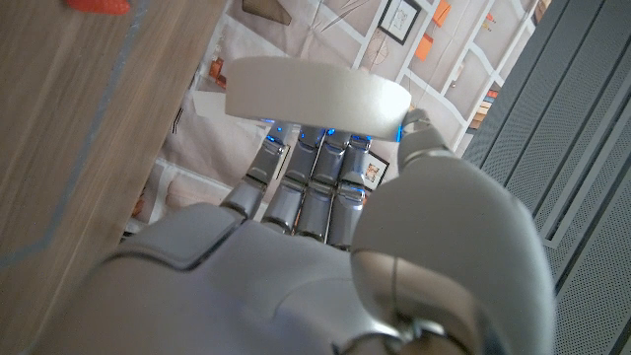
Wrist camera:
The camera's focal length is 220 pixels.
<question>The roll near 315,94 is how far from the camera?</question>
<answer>9.2 cm.</answer>
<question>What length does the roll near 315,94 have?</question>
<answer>8.9 cm.</answer>
